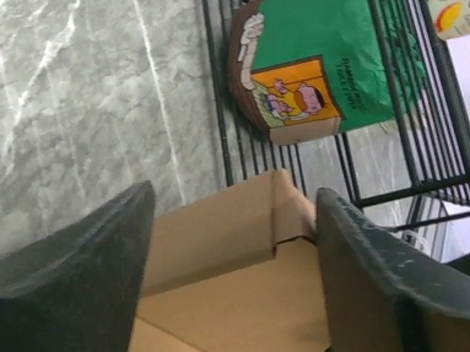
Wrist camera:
1. To move the green bag at [306, 65] farther from the frame's centre, would a right or left pan of the camera help?
Left.
2. Is the green bag at [306, 65] farther from the left or right edge of the photo?
Left.
